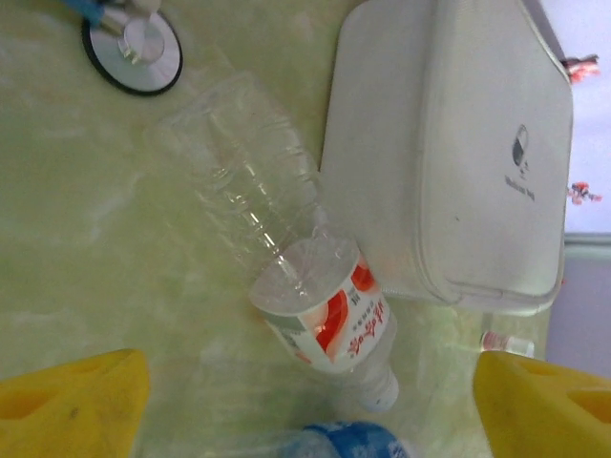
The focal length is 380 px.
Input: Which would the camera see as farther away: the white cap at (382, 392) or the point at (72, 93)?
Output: The white cap at (382, 392) lies farther out.
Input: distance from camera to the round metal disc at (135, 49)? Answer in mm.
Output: That's 174 mm.
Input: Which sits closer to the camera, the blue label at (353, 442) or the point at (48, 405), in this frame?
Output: The point at (48, 405) is the nearer one.
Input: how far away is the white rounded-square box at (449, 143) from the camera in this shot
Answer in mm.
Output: It's 208 mm away.
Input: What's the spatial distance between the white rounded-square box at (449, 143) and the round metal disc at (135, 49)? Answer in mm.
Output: Around 167 mm, point to point.
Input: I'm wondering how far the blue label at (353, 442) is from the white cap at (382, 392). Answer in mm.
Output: Around 36 mm.
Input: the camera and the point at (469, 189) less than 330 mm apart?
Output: Yes
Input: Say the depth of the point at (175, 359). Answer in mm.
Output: 198 mm from the camera.
